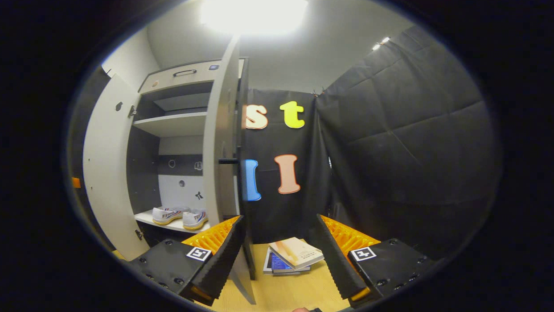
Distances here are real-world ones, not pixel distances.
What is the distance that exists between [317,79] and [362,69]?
68.4 centimetres

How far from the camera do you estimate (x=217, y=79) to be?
185 mm

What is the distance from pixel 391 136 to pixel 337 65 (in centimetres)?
114.2

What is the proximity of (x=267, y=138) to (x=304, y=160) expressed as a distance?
32.9cm

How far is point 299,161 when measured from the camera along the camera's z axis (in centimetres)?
103.9

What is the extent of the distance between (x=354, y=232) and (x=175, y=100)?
0.81 metres

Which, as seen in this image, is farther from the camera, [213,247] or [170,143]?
[170,143]

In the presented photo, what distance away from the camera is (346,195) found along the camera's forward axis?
0.81 m

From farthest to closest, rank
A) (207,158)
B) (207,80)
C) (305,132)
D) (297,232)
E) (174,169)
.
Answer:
1. (305,132)
2. (297,232)
3. (174,169)
4. (207,80)
5. (207,158)

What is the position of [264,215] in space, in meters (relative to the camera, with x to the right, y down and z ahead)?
(-0.091, 0.461, 0.897)

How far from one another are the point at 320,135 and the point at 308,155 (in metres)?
0.21

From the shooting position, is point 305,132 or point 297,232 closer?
point 297,232

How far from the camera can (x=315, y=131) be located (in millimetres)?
1112

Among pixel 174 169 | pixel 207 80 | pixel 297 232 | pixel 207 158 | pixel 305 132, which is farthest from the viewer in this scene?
pixel 305 132

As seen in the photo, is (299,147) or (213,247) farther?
(299,147)

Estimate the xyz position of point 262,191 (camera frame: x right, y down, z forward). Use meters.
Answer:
(-0.097, 0.270, 0.932)

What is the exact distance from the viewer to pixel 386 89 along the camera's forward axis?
1.592 ft

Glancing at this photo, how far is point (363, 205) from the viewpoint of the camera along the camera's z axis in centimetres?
66.9

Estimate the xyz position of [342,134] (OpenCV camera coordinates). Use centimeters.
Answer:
(42.4, -15.8, 83.7)

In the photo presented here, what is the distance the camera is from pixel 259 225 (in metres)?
0.87

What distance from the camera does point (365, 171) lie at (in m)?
0.66

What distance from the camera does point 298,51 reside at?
3.570 ft

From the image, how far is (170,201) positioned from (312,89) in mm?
1544
